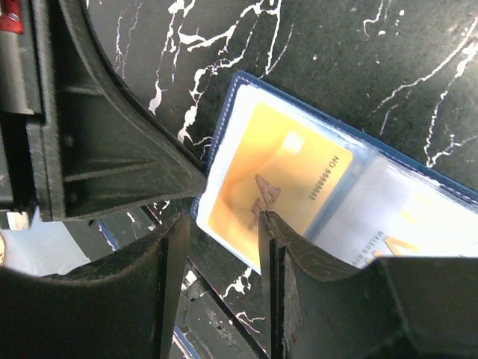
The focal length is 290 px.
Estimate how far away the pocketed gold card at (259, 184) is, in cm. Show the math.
Actual size ≈ 5.4 cm
Endpoints: (229, 167), (315, 216)
Size in pixels = √((315 − 229)² + (216 − 167)²) = 99 px
Distance = focal length × actual size ÷ size in pixels = 290 × 5.4 ÷ 99 = 15.8 cm
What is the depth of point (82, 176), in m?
0.135
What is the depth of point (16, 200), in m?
0.119
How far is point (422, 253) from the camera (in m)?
0.120
